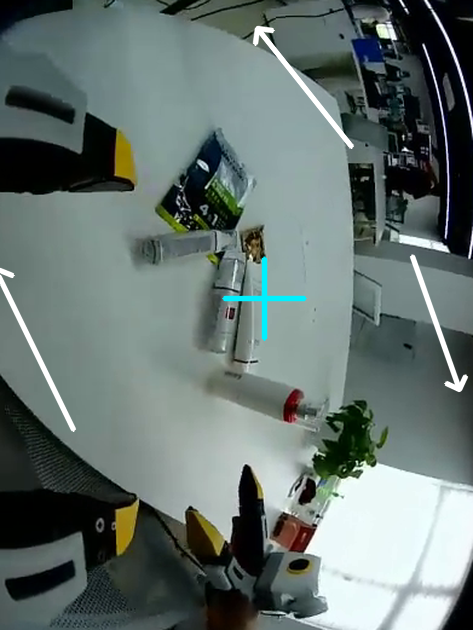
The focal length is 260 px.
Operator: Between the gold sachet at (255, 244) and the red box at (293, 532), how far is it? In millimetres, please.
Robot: 1302 millimeters
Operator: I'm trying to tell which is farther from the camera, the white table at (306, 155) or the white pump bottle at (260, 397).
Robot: The white table
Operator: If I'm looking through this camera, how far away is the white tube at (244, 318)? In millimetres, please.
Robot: 392 millimeters
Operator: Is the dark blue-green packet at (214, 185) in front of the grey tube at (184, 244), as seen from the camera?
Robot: No
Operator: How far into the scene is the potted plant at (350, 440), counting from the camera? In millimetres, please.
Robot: 862 millimeters
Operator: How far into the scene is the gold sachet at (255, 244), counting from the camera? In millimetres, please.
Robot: 405 millimeters
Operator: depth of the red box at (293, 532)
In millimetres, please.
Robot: 902 millimeters
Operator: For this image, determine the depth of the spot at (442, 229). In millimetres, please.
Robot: 4585 millimeters
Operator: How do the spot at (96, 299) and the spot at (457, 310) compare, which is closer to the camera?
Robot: The spot at (96, 299)
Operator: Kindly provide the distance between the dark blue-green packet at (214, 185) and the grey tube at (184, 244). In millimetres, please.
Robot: 113 millimeters
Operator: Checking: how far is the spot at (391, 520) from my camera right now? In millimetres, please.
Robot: 1470 millimeters
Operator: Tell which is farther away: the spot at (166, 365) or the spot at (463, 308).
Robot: The spot at (463, 308)
